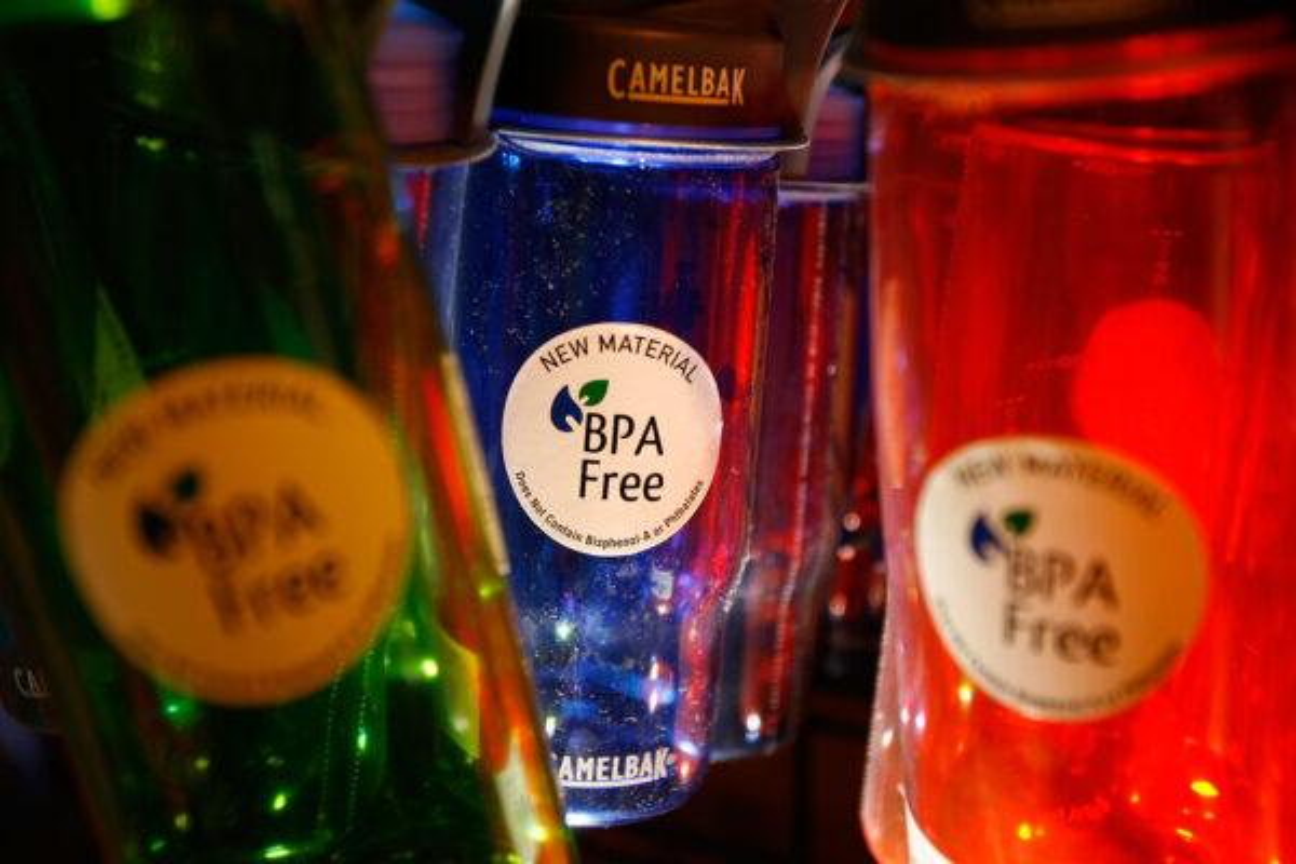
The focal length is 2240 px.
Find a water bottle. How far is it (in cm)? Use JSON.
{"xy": [798, 435], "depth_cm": 65.6}
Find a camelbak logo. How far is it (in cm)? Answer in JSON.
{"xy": [677, 83], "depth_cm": 49.6}
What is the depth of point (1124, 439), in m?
0.467
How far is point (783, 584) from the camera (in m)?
0.678
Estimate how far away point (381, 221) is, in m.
0.455
